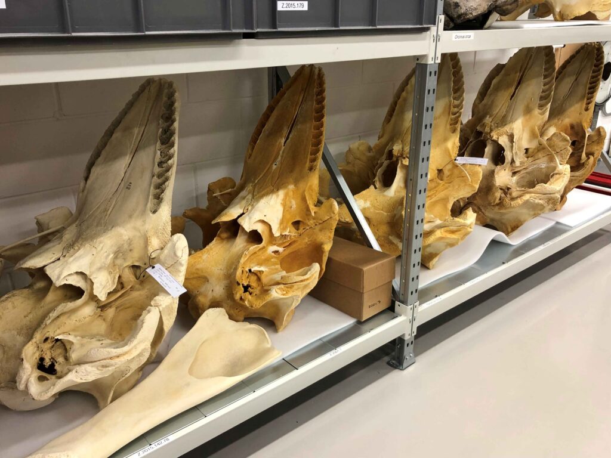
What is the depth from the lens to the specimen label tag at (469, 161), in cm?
165.5
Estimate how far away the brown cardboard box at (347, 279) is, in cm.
132.0
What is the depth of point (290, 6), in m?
0.841
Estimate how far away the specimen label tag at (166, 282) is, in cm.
95.7
